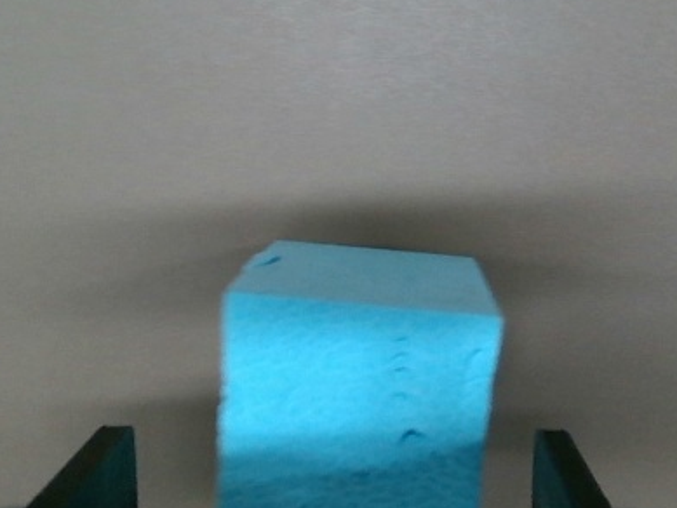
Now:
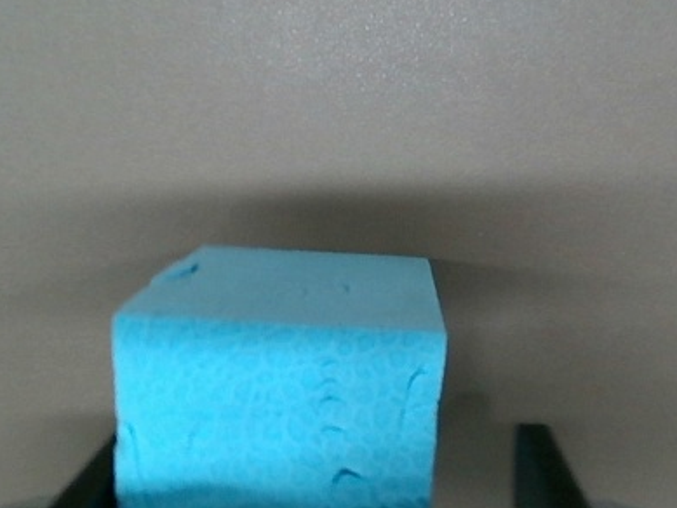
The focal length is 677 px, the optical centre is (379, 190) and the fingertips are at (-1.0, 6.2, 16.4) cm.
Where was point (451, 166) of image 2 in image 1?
[494, 172]
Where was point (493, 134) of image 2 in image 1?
[531, 143]
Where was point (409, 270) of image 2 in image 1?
[461, 266]
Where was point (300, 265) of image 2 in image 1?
[364, 261]
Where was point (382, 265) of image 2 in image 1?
[436, 261]
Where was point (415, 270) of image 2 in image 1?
[465, 266]
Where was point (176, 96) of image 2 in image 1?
[252, 117]
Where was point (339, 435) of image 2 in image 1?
[408, 401]
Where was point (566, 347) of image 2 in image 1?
[598, 332]
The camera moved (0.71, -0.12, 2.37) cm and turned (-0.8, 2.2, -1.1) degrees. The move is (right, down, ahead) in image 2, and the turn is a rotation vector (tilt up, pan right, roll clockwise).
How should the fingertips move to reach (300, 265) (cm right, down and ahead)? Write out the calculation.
Same point in image 1: (364, 261)
Lens distortion: small
Corrected for the turn = (364, 261) rotated by (0.8, -2.2, 1.1) degrees = (337, 251)
Parallax in x = 337 - 300 = 37 px
Pixels from centre = 337 - 379 = -42 px
Depth = (focal length * move right - pixels from centre * move ahead) / parallax = (677 * 0.71 - (-42) * 2.37) / 37 = (480.67 - (-99.54)) / 37 = 580.21 / 37 = 15.7 cm
Right of the camera = (x - centre x) * depth / focal length = (300 - 379) * 15.7 / 677 = -1.8 cm
Down from the camera = (y - centre y) * depth / focal length = (265 - 190) * 15.7 / 677 = 1.7 cm
Offset = (right, down, depth) - fingertips = (-1.8, 1.7, 15.7) - (-1.0, 6.2, 16.4) = (-0.8, -4.5, -0.7) cm
Between the fingers? no
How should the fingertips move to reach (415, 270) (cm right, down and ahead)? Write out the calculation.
Same point in image 1: (465, 266)
Lens distortion: small
Corrected for the turn = (465, 266) rotated by (0.8, -2.2, 1.1) degrees = (437, 258)
Parallax in x = 437 - 415 = 22 px
Pixels from centre = 437 - 379 = 58 px
Depth = (focal length * move right - pixels from centre * move ahead) / parallax = (677 * 0.71 - 58 * 2.37) / 22 = (480.67 - 137.46) / 22 = 343.21 / 22 = 15.6 cm
Right of the camera = (x - centre x) * depth / focal length = (415 - 379) * 15.6 / 677 = 0.8 cm
Down from the camera = (y - centre y) * depth / focal length = (270 - 190) * 15.6 / 677 = 1.8 cm
Offset = (right, down, depth) - fingertips = (0.8, 1.8, 15.6) - (-1.0, 6.2, 16.4) = (1.8, -4.4, -0.8) cm
Between the fingers? no
